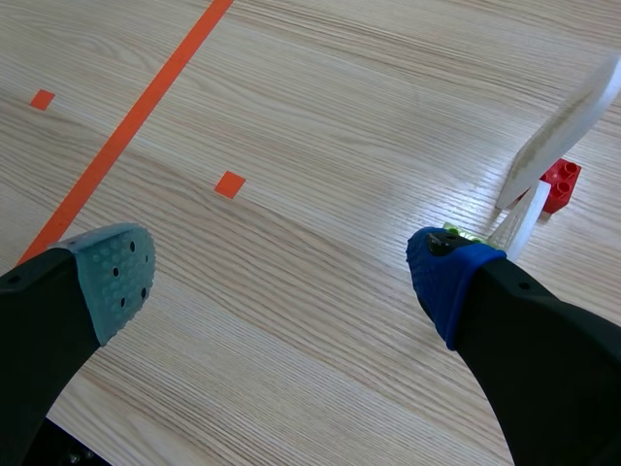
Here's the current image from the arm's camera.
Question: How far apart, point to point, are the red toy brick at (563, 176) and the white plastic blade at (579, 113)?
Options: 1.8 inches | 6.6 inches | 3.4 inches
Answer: 3.4 inches

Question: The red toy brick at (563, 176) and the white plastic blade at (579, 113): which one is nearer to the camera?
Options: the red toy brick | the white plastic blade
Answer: the white plastic blade

